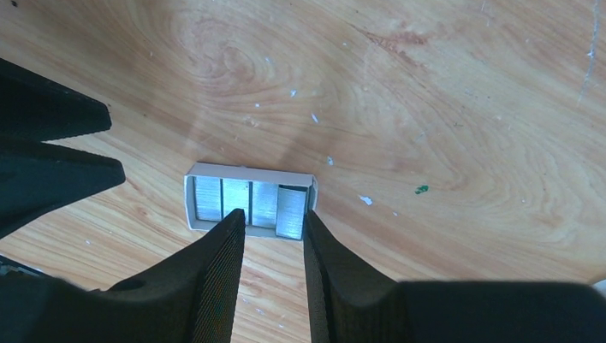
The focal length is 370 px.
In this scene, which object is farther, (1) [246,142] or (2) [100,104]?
(1) [246,142]

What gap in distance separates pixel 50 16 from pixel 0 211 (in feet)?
0.270

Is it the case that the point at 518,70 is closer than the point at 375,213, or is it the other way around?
the point at 518,70

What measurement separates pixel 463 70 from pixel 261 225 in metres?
0.109

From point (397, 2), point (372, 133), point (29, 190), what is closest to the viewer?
point (29, 190)

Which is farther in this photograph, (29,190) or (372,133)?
(372,133)

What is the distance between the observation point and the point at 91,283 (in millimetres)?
210

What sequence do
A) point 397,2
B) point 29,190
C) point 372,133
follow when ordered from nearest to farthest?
point 29,190
point 397,2
point 372,133

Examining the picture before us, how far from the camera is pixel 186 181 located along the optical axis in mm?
163

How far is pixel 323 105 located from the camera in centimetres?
15.4

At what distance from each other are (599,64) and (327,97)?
103mm

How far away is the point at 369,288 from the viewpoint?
73mm

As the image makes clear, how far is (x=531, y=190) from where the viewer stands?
16.7 centimetres

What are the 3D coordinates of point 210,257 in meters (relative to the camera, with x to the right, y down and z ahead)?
(-0.023, 0.022, 0.093)

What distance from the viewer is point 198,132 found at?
0.163 metres

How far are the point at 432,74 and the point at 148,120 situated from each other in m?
0.122

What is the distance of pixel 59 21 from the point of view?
143mm

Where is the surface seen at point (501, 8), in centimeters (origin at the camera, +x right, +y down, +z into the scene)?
(7.1, -5.9, 13.4)

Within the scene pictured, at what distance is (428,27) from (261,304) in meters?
0.163

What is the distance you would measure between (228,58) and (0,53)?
0.100 metres

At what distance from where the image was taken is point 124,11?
0.141 meters

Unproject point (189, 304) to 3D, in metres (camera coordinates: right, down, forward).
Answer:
(-0.021, 0.024, 0.066)

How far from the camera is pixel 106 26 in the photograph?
5.65 inches
